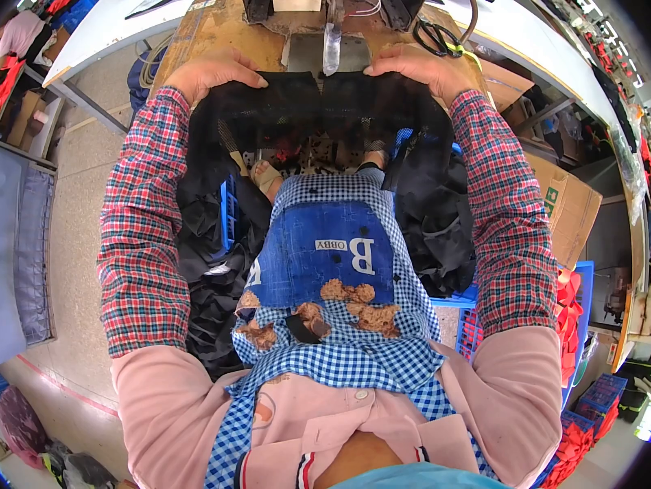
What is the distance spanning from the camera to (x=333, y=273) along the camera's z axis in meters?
0.45

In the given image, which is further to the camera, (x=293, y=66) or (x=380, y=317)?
(x=380, y=317)

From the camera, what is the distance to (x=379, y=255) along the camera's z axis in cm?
42.8

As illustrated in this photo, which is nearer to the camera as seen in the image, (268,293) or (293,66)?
(293,66)

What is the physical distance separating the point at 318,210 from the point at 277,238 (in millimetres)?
87

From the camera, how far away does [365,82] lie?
30.0 cm

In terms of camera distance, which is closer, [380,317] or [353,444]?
[353,444]

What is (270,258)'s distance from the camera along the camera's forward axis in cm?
44.2

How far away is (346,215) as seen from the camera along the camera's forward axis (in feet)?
1.40

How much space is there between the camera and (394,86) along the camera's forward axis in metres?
0.30

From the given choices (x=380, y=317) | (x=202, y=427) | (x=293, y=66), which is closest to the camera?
(x=202, y=427)

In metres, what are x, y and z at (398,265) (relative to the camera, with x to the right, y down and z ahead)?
(0.131, 0.037, 0.436)

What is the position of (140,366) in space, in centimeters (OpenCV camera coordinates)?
(-15.4, 10.2, 14.8)

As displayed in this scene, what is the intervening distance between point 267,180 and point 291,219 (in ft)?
1.51

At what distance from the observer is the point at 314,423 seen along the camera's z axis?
0.15 metres

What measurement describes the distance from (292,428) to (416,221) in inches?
28.38

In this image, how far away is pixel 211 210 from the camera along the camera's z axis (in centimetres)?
74.4

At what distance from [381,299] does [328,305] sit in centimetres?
9.7

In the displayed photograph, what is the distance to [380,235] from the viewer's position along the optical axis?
0.42 m

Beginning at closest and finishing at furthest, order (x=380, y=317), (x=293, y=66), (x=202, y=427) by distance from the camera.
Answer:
(x=202, y=427) < (x=293, y=66) < (x=380, y=317)

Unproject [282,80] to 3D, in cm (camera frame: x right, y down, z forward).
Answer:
(-5.8, -23.2, 29.4)

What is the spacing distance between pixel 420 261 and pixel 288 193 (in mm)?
517

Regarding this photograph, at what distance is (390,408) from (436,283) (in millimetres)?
684
